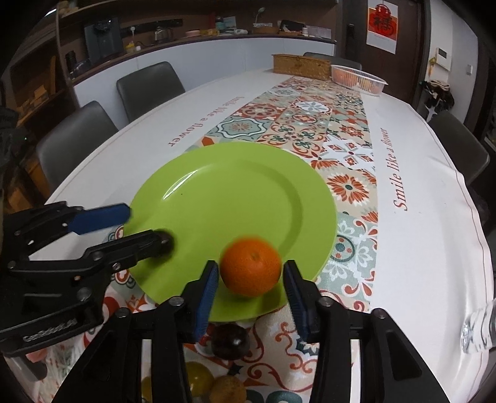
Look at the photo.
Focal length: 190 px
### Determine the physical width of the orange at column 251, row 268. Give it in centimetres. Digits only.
3.8

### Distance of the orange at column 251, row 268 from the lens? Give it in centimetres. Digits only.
10.3

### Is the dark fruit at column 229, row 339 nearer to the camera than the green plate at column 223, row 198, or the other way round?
dark fruit

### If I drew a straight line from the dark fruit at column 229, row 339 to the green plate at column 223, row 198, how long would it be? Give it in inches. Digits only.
5.7

